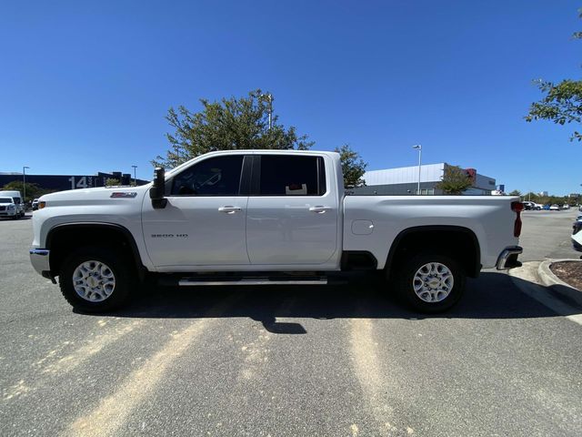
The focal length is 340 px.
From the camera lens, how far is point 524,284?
598 centimetres

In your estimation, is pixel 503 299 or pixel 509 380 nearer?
pixel 509 380

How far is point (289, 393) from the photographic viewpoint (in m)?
2.70

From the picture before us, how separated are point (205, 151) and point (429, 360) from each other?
12293mm

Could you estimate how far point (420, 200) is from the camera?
4289 millimetres

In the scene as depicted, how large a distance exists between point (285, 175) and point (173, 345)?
2412 mm

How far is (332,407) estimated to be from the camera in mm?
2533

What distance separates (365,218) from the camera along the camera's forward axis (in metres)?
4.26

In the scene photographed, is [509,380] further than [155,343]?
No

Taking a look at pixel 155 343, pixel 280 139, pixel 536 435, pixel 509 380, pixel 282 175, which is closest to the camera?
pixel 536 435

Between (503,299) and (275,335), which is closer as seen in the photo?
(275,335)

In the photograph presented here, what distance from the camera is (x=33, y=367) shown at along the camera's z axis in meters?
3.10

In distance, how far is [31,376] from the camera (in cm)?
294

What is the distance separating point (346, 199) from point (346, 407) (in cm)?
244

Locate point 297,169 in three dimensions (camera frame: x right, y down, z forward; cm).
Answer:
(9, -65, 450)

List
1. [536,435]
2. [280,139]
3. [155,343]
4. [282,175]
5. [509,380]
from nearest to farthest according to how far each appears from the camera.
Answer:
[536,435]
[509,380]
[155,343]
[282,175]
[280,139]

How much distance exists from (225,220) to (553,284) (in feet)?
18.3

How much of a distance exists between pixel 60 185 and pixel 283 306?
7990cm

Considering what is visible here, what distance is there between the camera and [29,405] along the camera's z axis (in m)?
2.55

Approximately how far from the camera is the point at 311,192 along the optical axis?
4.39 metres

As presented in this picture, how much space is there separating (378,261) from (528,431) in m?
2.28

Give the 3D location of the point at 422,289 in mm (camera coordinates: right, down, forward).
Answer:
(1703, 925, 4363)

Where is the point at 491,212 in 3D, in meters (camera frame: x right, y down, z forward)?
(2.54, -0.07, 4.27)
